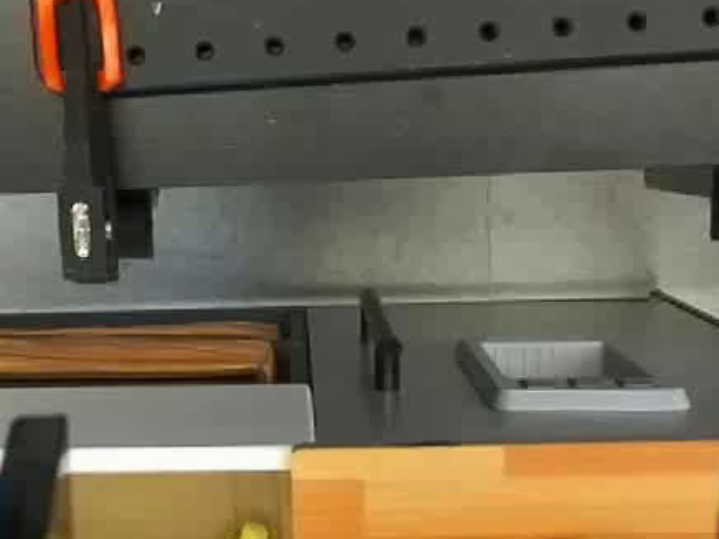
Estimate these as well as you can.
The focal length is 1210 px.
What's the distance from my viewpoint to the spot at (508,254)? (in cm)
approx. 121.1 cm
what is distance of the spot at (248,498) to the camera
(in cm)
approx. 71.5 cm
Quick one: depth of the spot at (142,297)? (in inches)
approx. 47.6 in
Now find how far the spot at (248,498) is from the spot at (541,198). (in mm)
approx. 581 mm
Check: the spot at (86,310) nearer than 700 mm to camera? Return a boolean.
false
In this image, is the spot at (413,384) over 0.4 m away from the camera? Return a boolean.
true
